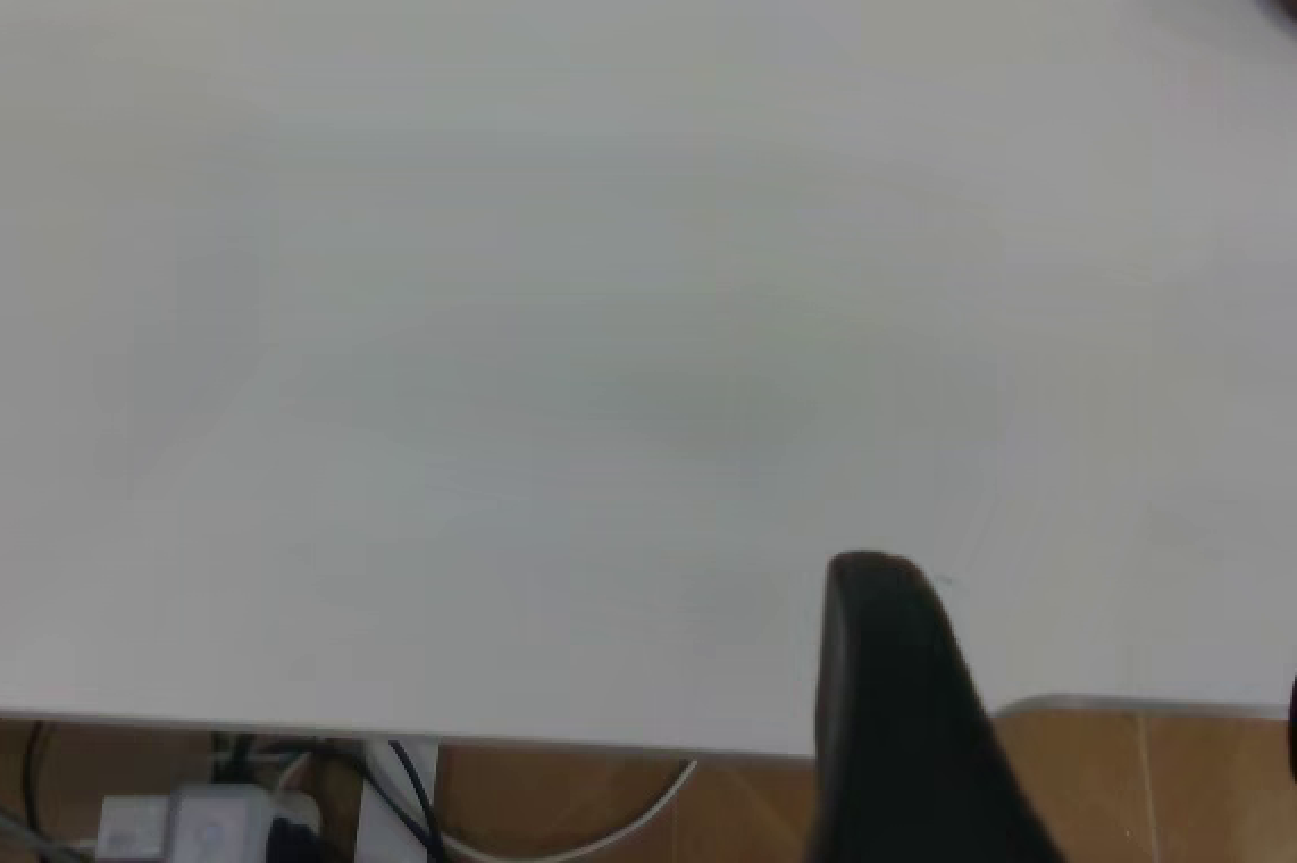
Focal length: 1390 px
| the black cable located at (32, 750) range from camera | 115.6cm |
